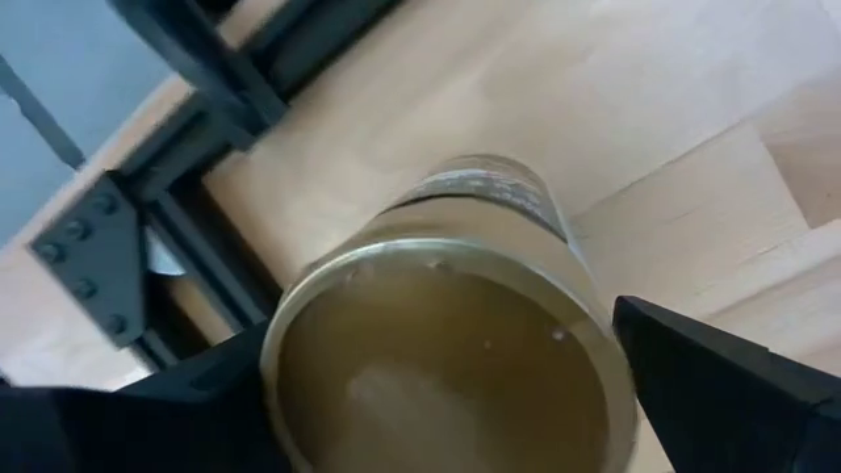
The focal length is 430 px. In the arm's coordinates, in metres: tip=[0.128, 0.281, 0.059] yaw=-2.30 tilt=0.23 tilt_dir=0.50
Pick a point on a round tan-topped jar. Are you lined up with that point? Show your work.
Round tan-topped jar: pixel (447, 355)
Going straight down, the gripper lands at: (463, 315)
Offset right in the image ≈ 0.002 m
Offset up in the image ≈ 0.011 m, ignoring height (the point only appears below the landing spot because of the viewpoint)
Image right, in the arm's axes = (cos(yaw), sin(yaw)) = (cos(-2.30), sin(-2.30)) = (-0.666, -0.746)
Image up, in the arm's axes = (-sin(yaw), cos(yaw)) = (0.746, -0.666)
Move = offset right · image right + offset up · image up = 0.002 · (-0.666, -0.746) + 0.011 · (0.746, -0.666) = (0.007, -0.009) m
Target = tip + move = (0.128, 0.281) + (0.007, -0.009) = (0.135, 0.272) m
Length of the move = √(0.007² + (-0.009)²) = 0.011 m
Lined up (within 0.02 m)? 0.011 < 0.02, so yes
